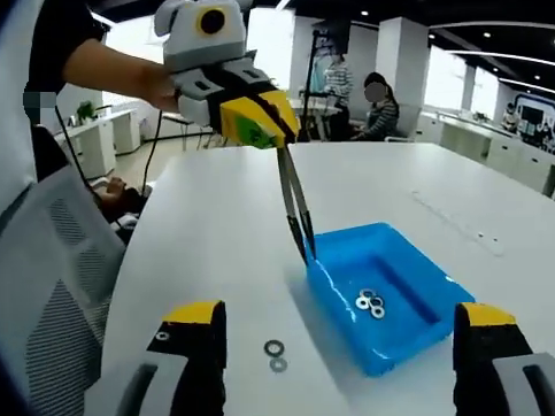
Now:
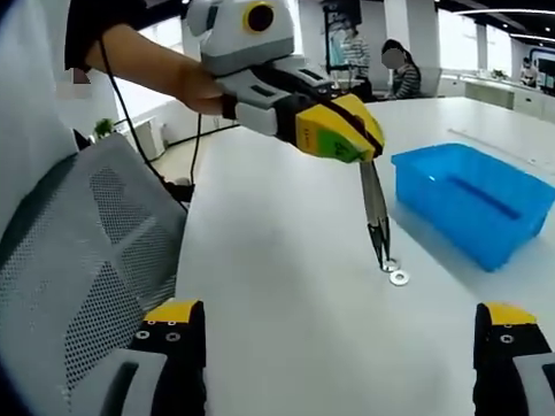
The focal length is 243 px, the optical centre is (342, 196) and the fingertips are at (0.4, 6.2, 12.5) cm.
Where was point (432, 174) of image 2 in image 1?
[354, 255]
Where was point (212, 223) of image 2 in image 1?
[149, 249]
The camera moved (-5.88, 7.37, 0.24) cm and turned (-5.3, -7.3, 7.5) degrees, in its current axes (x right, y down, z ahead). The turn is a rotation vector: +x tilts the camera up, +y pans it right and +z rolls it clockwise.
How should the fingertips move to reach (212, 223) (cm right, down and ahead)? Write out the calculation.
In image 1: (149, 249)
Lens distortion: too large to triangulate
Depth by eye: about 26.8 cm
Right of the camera: about -16.1 cm
Down from the camera: about 3.3 cm
From the fingertips = (right, down, depth) - fingertips = (-16.1, 3.3, 26.8) - (0.4, 6.2, 12.5) = (-16.5, -2.9, 14.3) cm
Would closing now pinch that exact spot? no
